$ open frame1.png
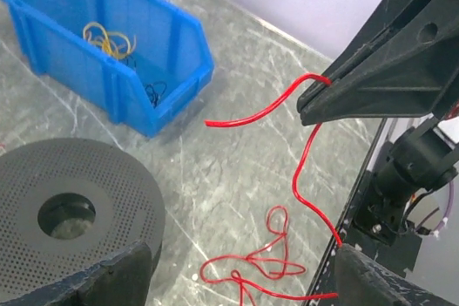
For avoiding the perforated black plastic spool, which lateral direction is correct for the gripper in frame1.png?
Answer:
right
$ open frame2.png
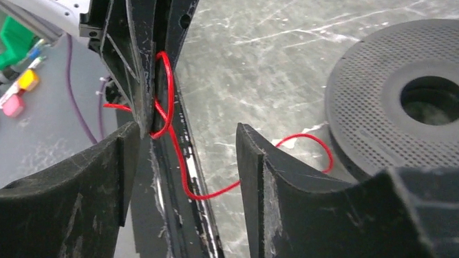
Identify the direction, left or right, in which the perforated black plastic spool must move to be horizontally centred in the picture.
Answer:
left
